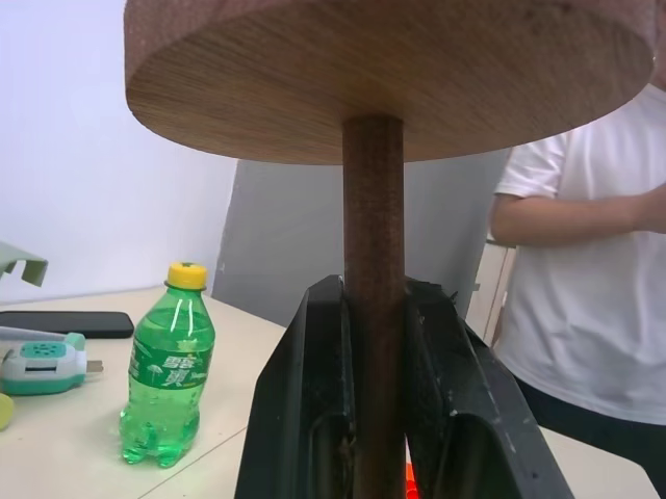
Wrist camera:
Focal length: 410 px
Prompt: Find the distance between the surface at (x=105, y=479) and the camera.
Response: 0.288 m

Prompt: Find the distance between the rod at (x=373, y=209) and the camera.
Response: 0.081 m

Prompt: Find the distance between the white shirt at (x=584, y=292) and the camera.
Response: 0.694 m

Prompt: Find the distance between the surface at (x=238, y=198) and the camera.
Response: 0.851 m

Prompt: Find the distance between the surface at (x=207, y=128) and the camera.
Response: 0.095 m

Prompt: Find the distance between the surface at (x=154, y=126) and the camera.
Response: 0.094 m

